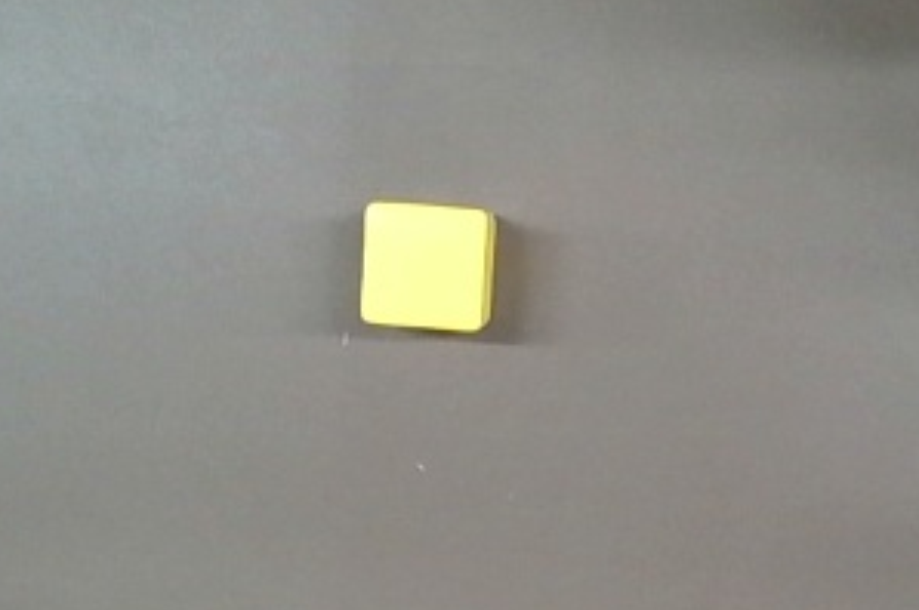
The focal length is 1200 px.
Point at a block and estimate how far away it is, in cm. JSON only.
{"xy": [427, 263], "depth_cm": 48.2}
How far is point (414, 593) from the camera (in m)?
0.56
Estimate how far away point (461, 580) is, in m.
0.56
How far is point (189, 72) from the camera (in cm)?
52.0
